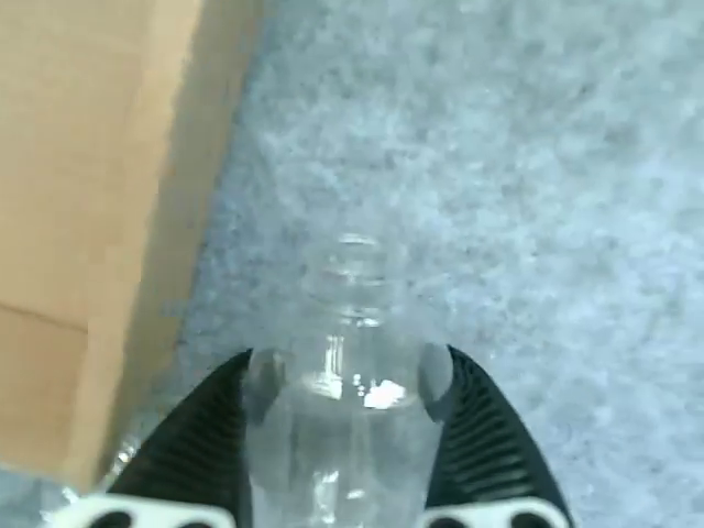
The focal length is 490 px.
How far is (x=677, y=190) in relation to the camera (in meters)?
0.11

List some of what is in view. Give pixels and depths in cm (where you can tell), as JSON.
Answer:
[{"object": "cardboard box", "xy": [89, 165], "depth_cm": 10.5}, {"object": "uncapped clear bottle", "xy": [352, 276]}]

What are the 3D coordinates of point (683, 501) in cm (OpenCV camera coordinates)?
(9.0, 6.7, 13.9)

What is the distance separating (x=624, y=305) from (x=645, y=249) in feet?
0.05

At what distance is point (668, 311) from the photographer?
11.7 cm

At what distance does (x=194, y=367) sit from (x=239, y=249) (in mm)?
35

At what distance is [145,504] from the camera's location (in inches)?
2.84

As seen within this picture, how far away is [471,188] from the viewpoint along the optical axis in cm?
10.6

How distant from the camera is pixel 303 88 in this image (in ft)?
0.33

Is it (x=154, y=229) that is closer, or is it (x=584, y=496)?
(x=154, y=229)

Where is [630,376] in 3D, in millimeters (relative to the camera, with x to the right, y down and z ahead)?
(66, 28, 124)

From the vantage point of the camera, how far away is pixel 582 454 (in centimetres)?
13.3

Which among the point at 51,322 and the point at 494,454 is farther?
the point at 51,322

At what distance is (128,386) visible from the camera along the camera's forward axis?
83 millimetres

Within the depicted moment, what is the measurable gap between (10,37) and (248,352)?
0.266ft

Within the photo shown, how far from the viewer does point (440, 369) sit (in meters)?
0.11

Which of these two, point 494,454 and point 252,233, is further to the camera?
point 252,233

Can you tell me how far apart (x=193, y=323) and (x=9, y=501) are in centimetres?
8.7
